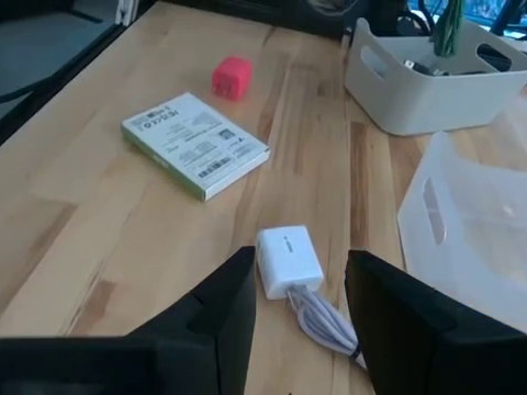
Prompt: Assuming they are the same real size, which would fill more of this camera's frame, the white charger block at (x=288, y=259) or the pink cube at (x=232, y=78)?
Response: the white charger block

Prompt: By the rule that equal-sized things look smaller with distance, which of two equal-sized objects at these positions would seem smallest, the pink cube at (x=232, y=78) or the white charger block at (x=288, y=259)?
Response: the pink cube

